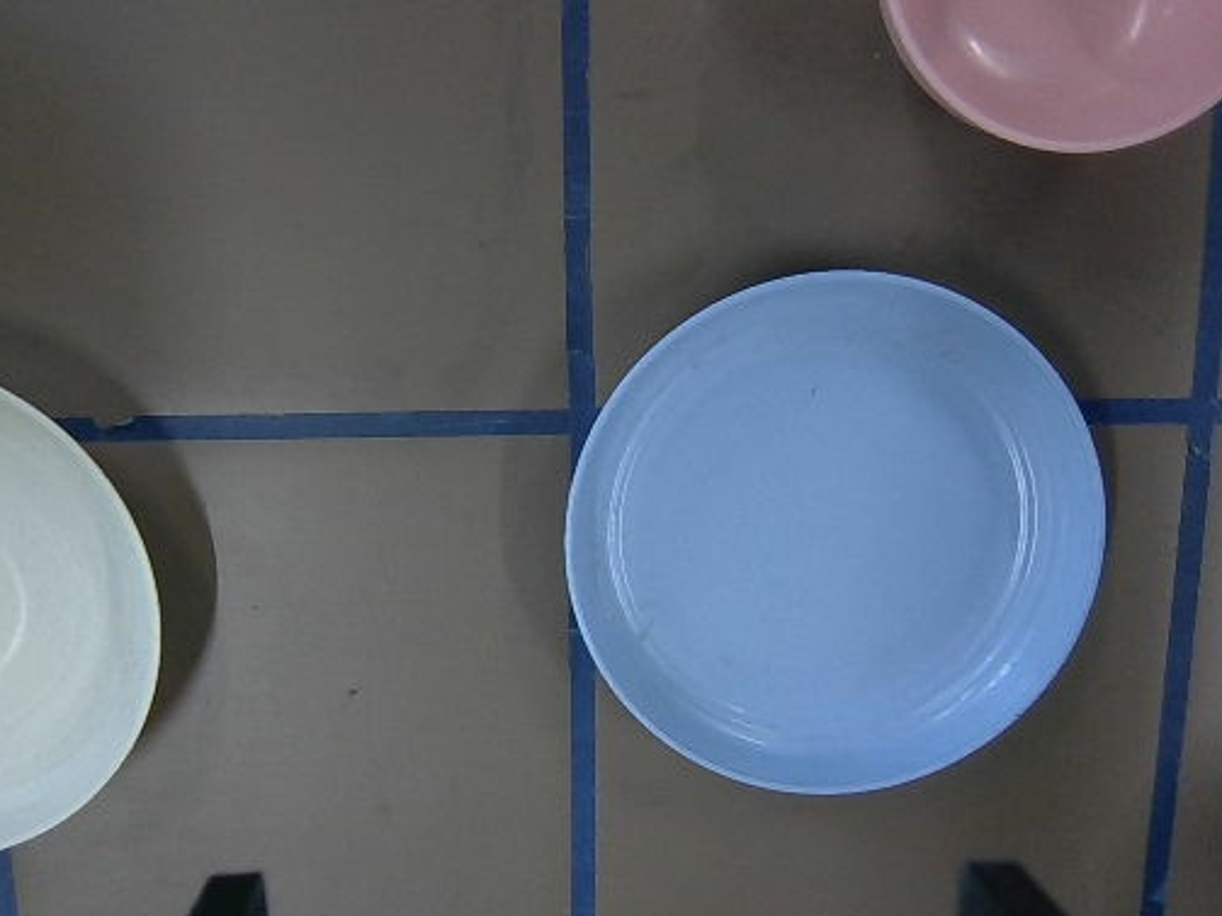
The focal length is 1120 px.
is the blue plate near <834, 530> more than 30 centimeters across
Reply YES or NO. NO
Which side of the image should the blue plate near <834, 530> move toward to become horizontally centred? left
